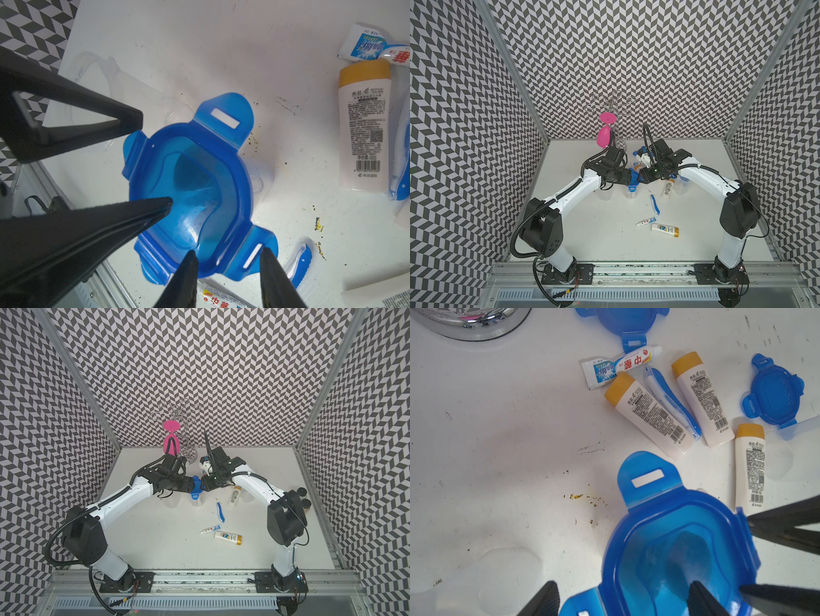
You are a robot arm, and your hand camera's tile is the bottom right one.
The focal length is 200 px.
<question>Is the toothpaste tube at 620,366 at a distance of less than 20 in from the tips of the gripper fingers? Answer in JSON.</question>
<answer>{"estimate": true}</answer>
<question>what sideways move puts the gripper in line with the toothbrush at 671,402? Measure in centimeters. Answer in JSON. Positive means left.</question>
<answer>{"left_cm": -7.5}</answer>
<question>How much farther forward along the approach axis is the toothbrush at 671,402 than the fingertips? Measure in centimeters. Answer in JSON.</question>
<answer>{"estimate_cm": 20.8}</answer>
